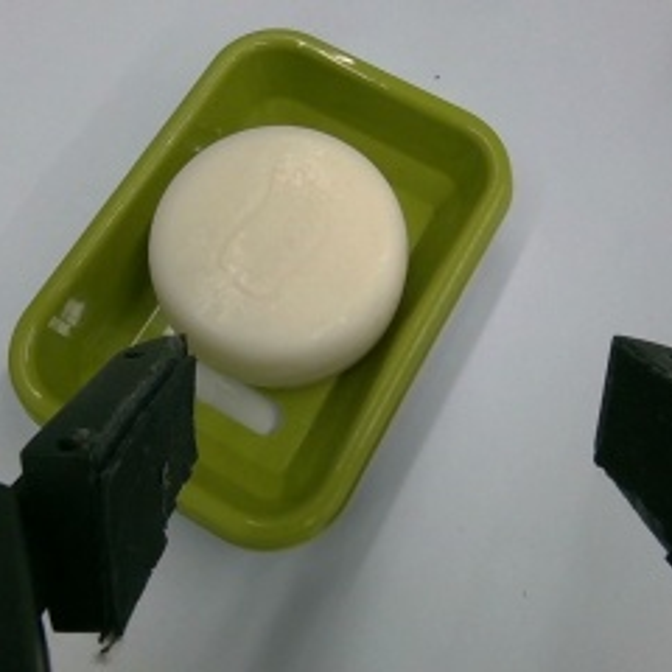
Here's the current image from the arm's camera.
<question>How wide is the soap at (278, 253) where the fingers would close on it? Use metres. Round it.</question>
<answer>0.06 m</answer>
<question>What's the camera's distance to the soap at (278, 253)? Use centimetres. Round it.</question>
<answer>15 cm</answer>
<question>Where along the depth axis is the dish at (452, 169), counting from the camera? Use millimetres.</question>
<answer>184 mm</answer>
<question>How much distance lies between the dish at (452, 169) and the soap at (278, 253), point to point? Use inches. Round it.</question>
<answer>3 in</answer>
